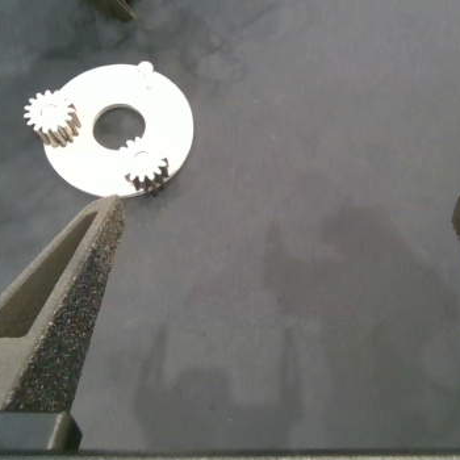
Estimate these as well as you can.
[request] How wide is the silver planetary gear @ <51, 112>, for grasping purposes in inches?
[reply] 1.9
[request] how far away is the white disc @ <113, 87> from the camera in this shot
(Unit: inches)
[reply] 16.0
